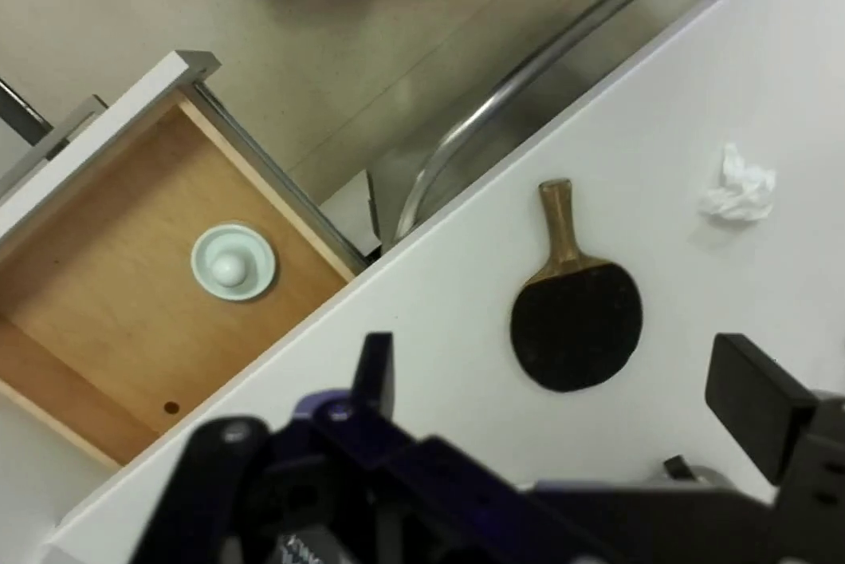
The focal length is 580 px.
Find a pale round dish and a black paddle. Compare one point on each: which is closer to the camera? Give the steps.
Pale round dish: pixel (264, 266), depth ≈ 74.6 cm
Black paddle: pixel (575, 326), depth ≈ 65.2 cm
Comparison: 65.2 < 74.6
Closer: black paddle
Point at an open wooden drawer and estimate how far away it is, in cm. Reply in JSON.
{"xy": [102, 272], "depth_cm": 71.8}
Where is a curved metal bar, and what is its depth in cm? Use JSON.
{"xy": [484, 112], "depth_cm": 68.5}
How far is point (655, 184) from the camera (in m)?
0.601
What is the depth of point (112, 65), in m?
1.441
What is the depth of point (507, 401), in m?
0.697
